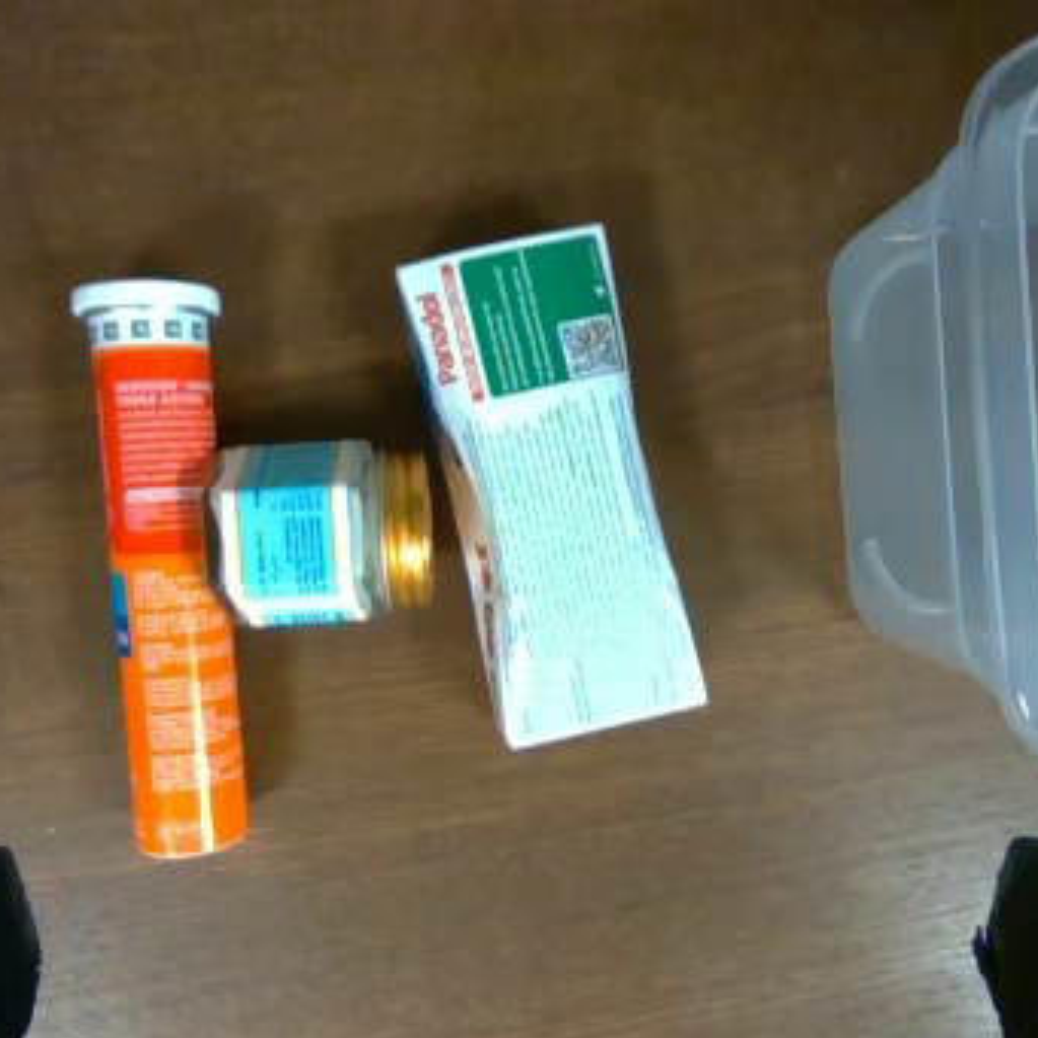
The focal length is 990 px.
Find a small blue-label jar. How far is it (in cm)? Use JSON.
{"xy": [305, 534], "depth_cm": 22.5}
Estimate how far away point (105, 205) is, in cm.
25.6
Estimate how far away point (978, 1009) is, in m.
0.286
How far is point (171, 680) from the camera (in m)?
0.235
